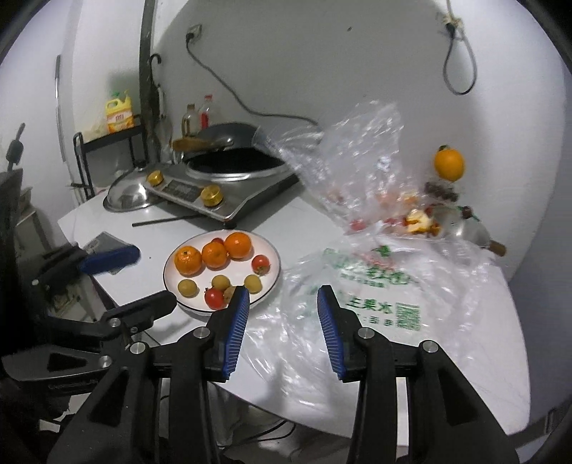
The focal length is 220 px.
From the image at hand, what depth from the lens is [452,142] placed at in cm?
49.6

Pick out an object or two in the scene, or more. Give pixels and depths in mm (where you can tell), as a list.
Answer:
- steel pot lid [132,191]: 557 mm
- printed plastic bag [379,286]: 328 mm
- white plate [274,255]: 340 mm
- wok [238,136]: 553 mm
- clear crumpled bag [350,161]

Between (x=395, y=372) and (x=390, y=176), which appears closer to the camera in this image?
(x=395, y=372)

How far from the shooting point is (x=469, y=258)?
0.256 metres

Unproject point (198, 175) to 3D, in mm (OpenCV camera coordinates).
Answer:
(-194, -134, 470)

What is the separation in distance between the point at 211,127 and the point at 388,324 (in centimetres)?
65.5

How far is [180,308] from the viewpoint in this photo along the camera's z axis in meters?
0.277

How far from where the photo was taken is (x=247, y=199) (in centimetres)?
39.4

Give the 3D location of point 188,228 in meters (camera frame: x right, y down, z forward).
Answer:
(-0.203, -0.010, 0.446)

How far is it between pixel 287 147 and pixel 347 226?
256 mm

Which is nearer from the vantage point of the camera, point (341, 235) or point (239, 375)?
point (239, 375)

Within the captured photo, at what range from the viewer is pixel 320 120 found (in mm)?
664

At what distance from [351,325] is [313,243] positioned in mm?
335

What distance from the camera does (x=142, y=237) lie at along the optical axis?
1.354ft

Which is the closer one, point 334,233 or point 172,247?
point 172,247

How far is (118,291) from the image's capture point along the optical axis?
0.283m

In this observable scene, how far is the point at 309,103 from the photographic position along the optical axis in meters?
0.647

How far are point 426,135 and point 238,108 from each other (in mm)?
690
